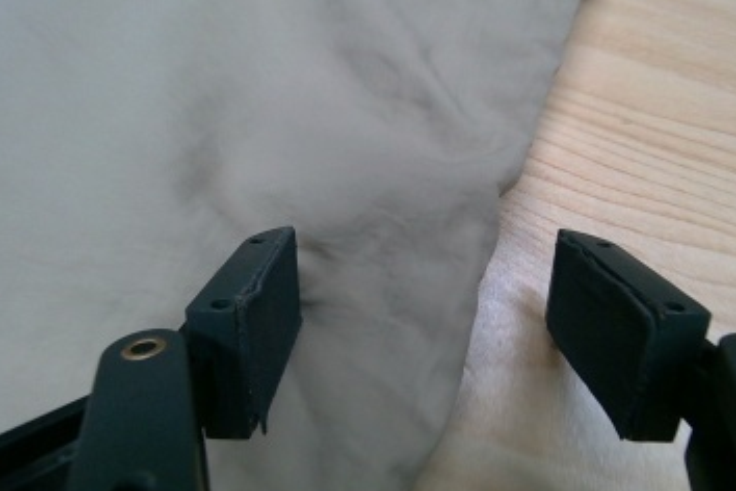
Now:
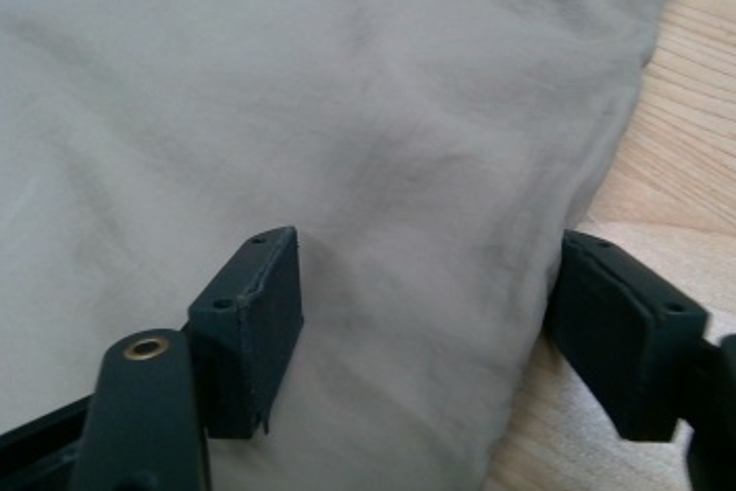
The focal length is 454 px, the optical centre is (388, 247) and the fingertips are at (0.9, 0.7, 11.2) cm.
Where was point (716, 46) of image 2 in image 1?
[610, 138]
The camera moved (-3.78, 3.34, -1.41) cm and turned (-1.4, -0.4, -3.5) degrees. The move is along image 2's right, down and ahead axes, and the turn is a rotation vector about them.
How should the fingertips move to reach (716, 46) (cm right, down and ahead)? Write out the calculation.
In image 1: (610, 138)
Lens distortion: small
Without the rotation = (610, 138) rotated by (1.4, 0.4, 3.5) degrees = (622, 140)
Disparity in x = 622 - 716 = -94 px
Pixels from centre = 622 - 388 = 234 px
Depth = (focal length * move right - pixels from centre * move ahead) / disparity = (454 * (-3.78) - 234 * (-1.41)) / (-94) = (-1716.12 - (-329.94)) / (-94) = -1386.18 / (-94) = 14.7 cm
Right of the camera = (x - centre x) * depth / focal length = (716 - 388) * 14.7 / 454 = 10.6 cm
Down from the camera = (y - centre y) * depth / focal length = (46 - 247) * 14.7 / 454 = -6.5 cm
Offset = (right, down, depth) - fingertips = (10.6, -6.5, 14.7) - (0.9, 0.7, 11.2) = (9.7, -7.2, 3.5) cm
Is that point where the fingertips would close? no
